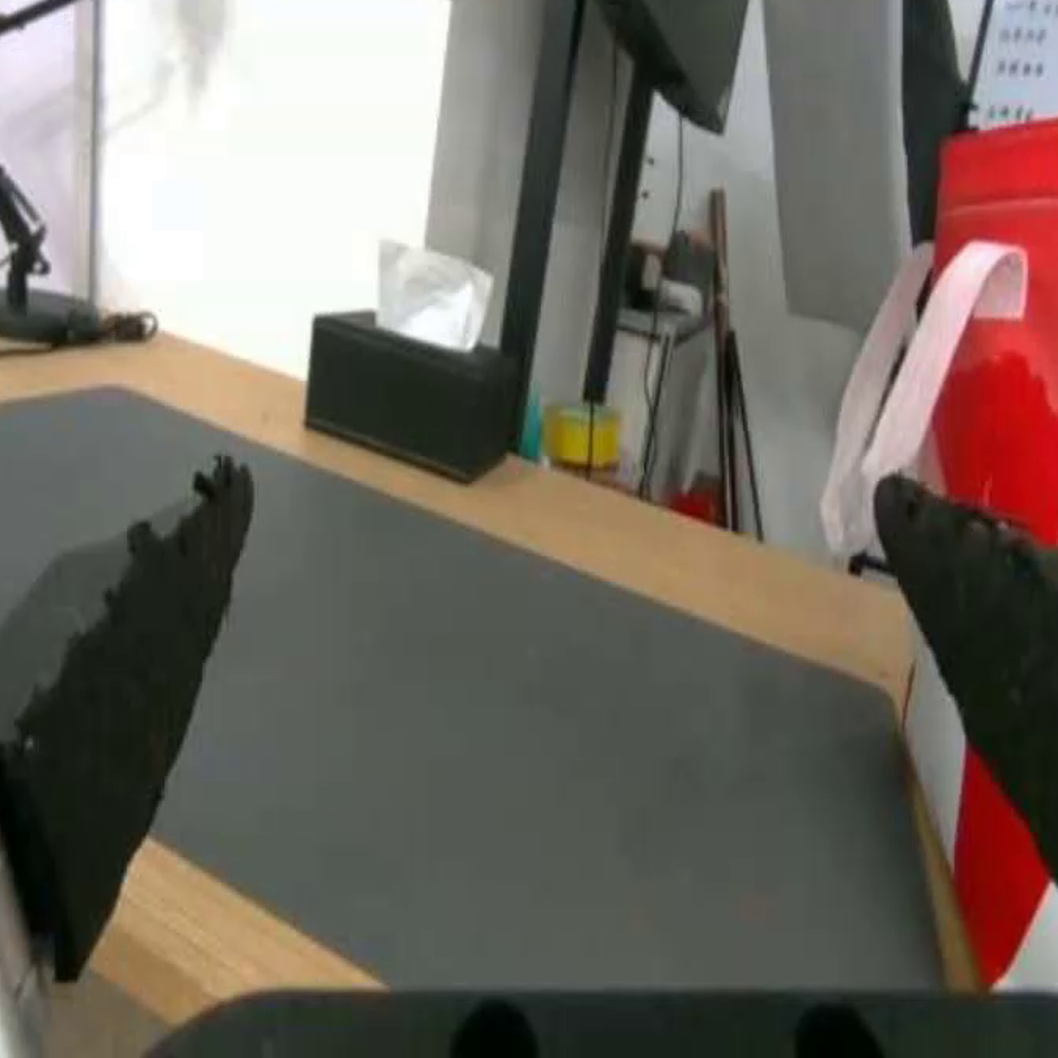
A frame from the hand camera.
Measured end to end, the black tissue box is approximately 23.6 centimeters.
